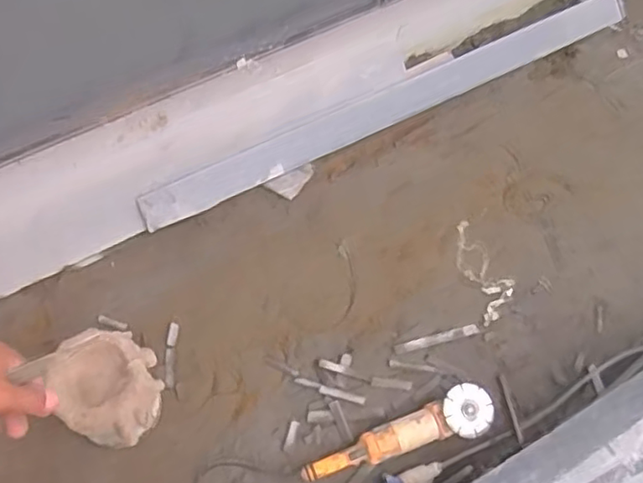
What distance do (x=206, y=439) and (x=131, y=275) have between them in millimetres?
414

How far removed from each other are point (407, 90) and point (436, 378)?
2.529 ft

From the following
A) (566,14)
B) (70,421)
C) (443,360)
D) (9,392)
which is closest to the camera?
(9,392)

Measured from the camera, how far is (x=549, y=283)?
1520 millimetres

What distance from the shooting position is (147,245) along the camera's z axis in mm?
1489

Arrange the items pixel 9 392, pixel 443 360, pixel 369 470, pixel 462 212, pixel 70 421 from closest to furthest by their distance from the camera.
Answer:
pixel 9 392
pixel 70 421
pixel 369 470
pixel 443 360
pixel 462 212

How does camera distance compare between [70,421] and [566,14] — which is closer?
[70,421]

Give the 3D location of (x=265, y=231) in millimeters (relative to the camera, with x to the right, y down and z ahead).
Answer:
(-135, -23, 1541)

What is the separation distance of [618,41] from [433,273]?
993mm

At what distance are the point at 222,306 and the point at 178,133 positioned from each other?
41.4cm

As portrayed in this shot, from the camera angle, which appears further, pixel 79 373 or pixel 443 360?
pixel 443 360

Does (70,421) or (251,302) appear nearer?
(70,421)

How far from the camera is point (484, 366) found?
4.560 feet

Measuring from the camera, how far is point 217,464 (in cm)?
125.3

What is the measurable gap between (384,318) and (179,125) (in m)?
0.646

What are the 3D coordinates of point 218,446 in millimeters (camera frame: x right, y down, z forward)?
(-203, 404, 1266)

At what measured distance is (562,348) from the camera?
1428 millimetres

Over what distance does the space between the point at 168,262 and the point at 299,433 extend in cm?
49.1

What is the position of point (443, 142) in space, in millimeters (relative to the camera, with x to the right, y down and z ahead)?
(321, -260, 1698)

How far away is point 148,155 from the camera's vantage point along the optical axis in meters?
1.465

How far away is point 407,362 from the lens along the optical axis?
4.555 feet

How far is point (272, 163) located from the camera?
1578 millimetres

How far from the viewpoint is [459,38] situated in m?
1.846
